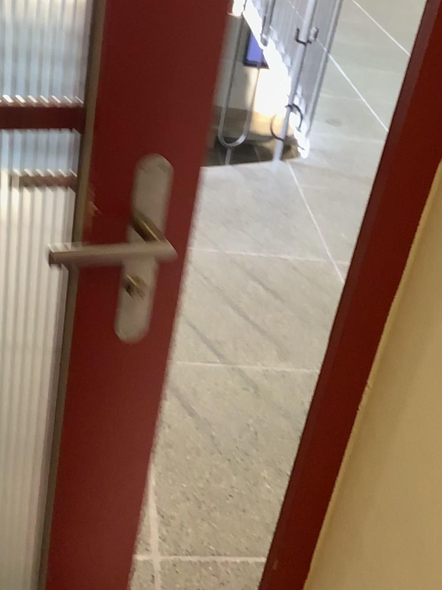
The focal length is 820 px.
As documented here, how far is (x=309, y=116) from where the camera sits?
3803mm

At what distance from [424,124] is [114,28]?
1.21 feet

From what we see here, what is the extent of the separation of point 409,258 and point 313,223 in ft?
9.12

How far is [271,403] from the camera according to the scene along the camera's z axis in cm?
226

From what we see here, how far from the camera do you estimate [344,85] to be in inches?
188

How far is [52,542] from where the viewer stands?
43.0 inches

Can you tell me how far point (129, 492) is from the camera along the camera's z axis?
1.08m

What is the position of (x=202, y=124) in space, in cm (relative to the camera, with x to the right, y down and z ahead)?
(-2, -17, 82)

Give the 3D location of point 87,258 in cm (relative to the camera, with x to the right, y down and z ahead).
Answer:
(-14, -4, 89)

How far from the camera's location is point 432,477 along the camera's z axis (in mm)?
437

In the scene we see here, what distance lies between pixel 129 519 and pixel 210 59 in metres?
0.63

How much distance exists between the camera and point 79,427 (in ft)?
3.35

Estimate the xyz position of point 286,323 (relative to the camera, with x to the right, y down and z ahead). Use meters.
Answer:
(0.21, 0.09, 2.61)

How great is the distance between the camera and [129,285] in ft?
2.93

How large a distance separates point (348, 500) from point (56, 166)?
78 cm

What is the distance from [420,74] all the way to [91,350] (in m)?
0.60

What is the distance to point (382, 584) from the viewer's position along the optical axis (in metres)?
0.50
